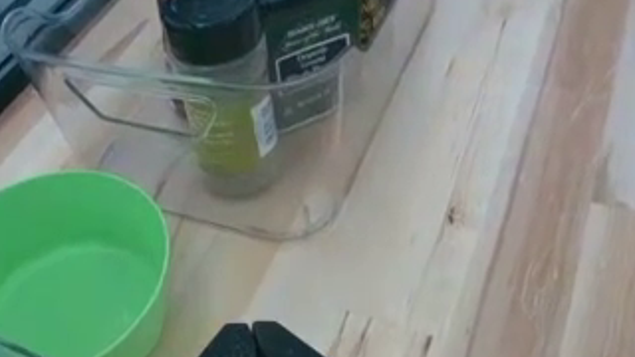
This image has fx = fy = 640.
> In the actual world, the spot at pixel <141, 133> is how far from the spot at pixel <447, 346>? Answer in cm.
17.5 cm
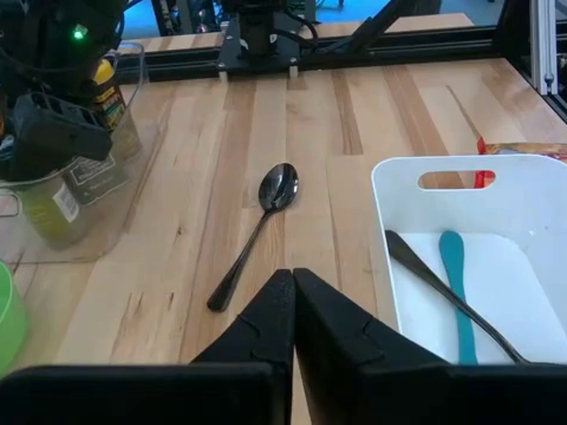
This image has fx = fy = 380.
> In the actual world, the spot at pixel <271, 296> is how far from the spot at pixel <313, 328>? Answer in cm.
1.2 cm
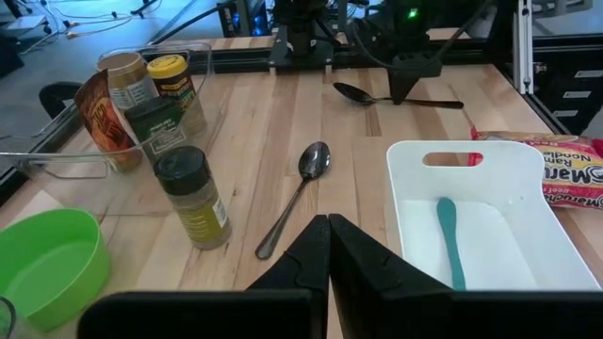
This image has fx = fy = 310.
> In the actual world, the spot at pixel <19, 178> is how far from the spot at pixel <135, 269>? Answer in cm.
25.7 cm
